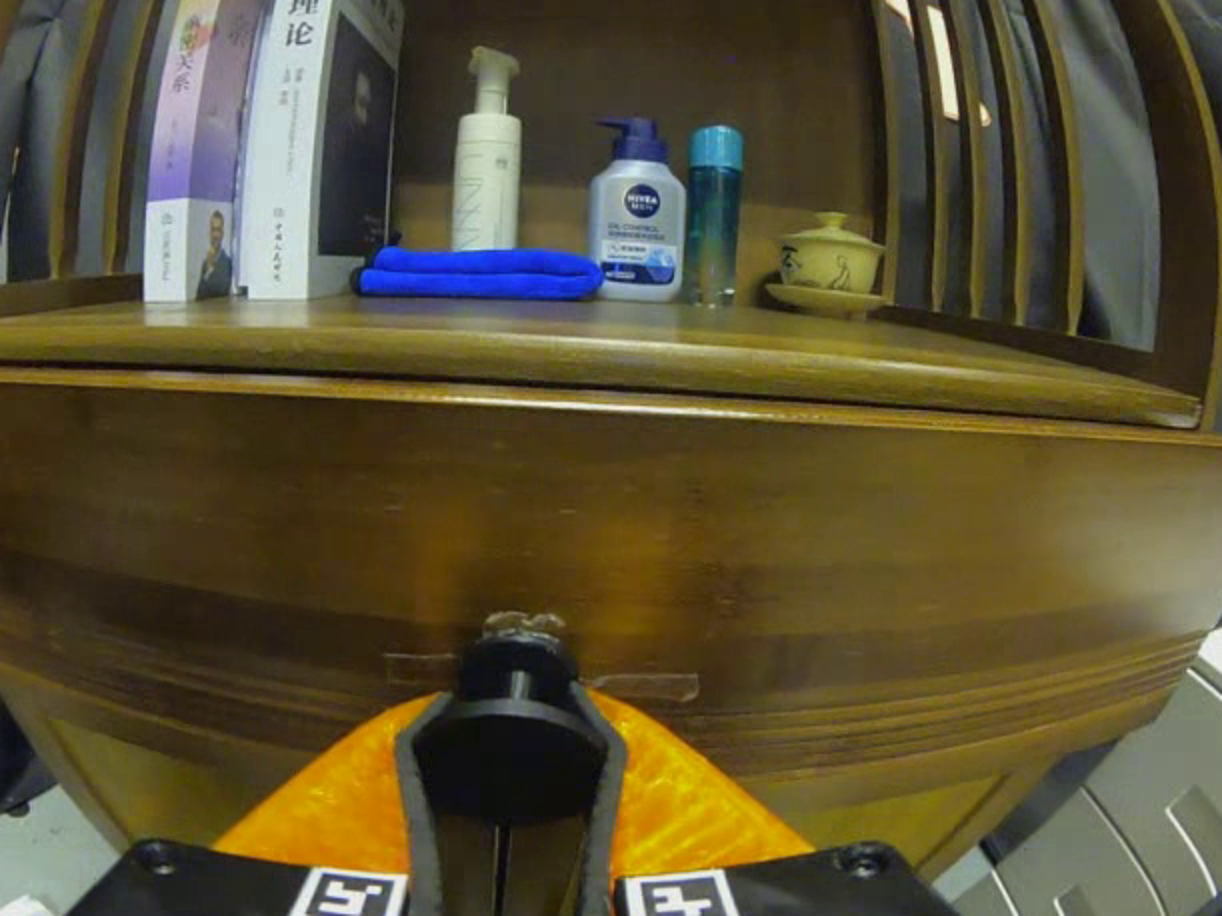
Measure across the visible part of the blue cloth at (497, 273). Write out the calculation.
Real size ≈ 13.1 cm
Endpoints: (361, 270), (601, 276)
Size in the image = √((601 − 361)² + (276 − 270)²) = 240 px
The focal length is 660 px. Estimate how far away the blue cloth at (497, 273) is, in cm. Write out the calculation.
Depth = focal length × real size ÷ size in the image = 660 × 13.1 ÷ 240 = 36.0 cm
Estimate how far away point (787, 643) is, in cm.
15.8
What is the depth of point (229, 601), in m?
0.16
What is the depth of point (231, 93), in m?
0.29
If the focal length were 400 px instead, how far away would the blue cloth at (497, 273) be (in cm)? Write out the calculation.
Depth = focal length × real size ÷ size in the image = 400 × 13.1 ÷ 240 = 21.8 cm
